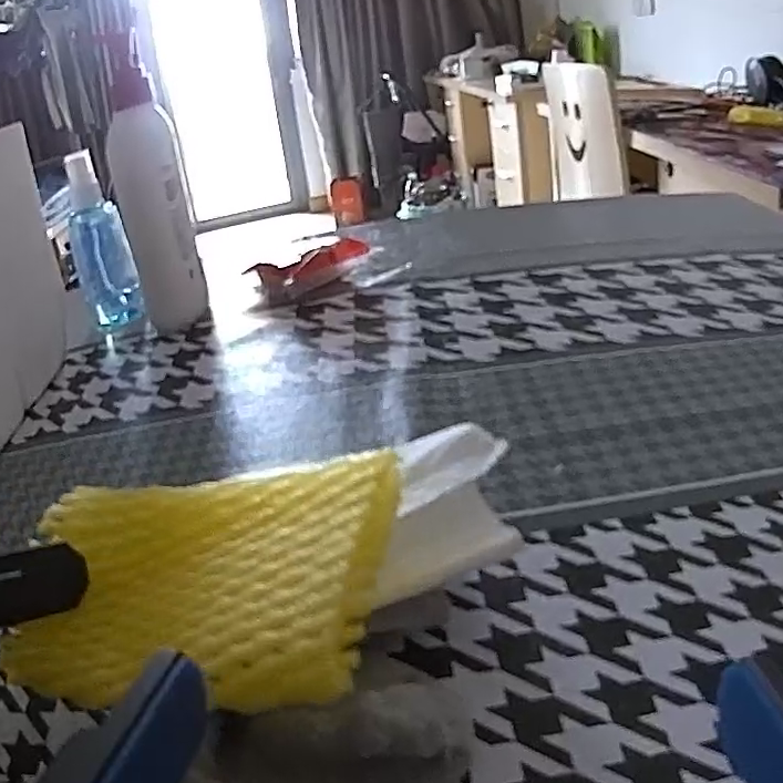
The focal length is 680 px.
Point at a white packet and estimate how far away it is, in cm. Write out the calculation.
Location: (449, 494)
Opposite edges: (398, 512), (515, 531)
Apparent size = √((515 - 398)² + (531 - 512)²) = 119 px
True size ≈ 3.1 cm
Depth = focal length × true size / apparent size = 680 × 3.1 / 119 = 17.7 cm
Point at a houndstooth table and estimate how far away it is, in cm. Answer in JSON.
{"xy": [681, 605], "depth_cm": 18.6}
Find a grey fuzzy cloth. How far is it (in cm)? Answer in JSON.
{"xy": [338, 749], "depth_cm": 13.8}
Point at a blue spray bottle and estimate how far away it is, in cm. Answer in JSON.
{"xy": [100, 250], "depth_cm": 39.7}
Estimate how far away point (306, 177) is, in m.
3.60
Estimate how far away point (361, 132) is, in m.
3.31
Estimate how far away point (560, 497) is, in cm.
23.1
